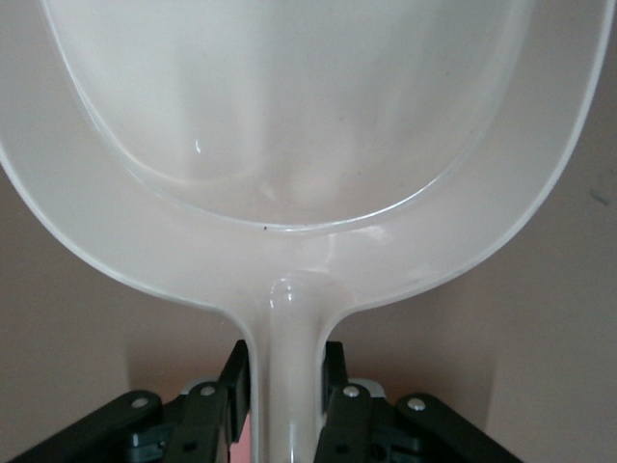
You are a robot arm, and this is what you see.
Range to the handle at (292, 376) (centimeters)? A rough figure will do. The handle at (292, 376) sits about 14cm away.
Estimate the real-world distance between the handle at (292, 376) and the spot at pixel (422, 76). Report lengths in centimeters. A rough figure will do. It comes to 14cm.
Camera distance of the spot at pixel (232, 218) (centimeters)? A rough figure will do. Roughly 18cm from the viewpoint.
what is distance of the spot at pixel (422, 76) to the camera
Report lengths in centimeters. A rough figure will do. Its depth is about 17cm.
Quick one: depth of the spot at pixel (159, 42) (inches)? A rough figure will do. Close to 6in.
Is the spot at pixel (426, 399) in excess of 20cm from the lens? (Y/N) N
